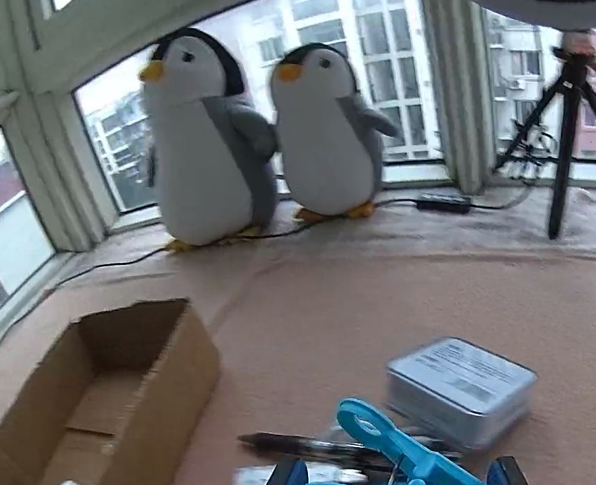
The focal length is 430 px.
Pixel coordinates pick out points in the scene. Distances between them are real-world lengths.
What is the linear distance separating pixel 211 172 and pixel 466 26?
34.7 cm

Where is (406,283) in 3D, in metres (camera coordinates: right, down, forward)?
(0.096, 0.036, 0.367)

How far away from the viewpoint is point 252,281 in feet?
1.489

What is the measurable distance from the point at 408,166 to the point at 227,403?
0.410 metres

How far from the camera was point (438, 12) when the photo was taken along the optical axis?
425 millimetres

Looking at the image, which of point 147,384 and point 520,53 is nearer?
point 147,384

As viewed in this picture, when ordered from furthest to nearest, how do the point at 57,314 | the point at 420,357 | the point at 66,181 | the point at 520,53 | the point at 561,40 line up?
the point at 66,181 > the point at 57,314 > the point at 520,53 > the point at 561,40 > the point at 420,357

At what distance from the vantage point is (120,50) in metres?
0.618

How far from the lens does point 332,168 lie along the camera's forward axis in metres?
0.494

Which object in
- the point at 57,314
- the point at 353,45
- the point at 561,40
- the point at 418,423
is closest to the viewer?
the point at 418,423

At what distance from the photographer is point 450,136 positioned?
19.62 inches

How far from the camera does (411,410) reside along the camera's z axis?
209 millimetres

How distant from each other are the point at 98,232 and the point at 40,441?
56.9 cm

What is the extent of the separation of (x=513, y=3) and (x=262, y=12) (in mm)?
344

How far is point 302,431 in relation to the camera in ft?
0.845

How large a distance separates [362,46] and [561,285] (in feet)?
1.302

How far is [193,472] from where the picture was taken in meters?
0.254

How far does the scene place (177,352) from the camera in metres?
0.280

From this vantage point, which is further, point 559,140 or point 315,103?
point 315,103

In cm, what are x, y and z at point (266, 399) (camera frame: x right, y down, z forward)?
(-2.5, 11.2, 29.4)

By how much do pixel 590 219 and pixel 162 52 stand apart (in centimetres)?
54.0

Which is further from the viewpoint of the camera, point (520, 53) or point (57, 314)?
point (57, 314)

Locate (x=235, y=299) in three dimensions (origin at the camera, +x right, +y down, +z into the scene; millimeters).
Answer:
(-65, 55, 433)
